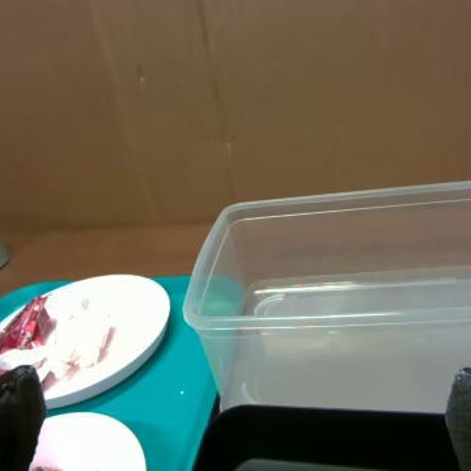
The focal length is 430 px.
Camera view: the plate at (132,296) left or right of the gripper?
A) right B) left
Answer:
B
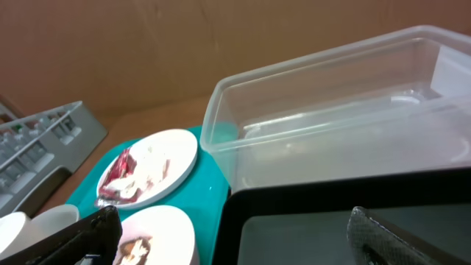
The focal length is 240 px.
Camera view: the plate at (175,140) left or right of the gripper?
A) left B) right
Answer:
A
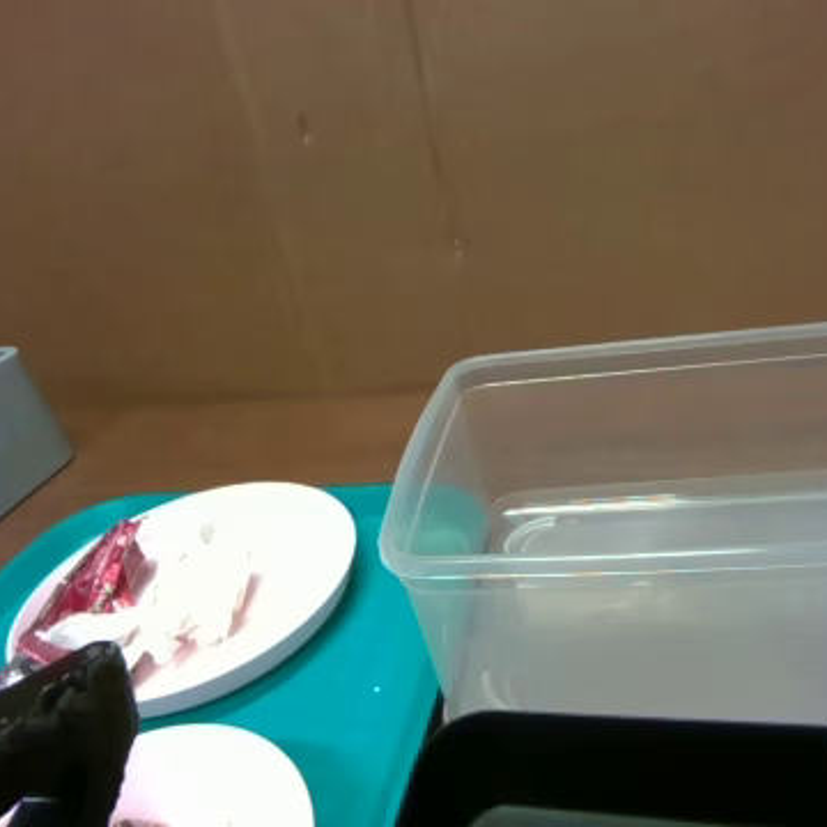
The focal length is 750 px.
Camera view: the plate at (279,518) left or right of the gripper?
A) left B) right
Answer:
A
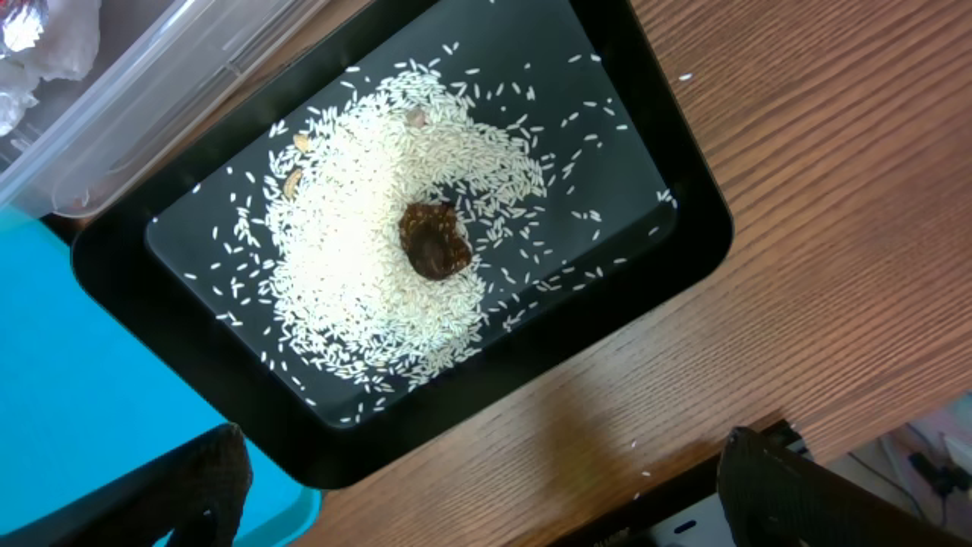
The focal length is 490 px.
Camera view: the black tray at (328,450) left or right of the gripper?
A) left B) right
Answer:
A
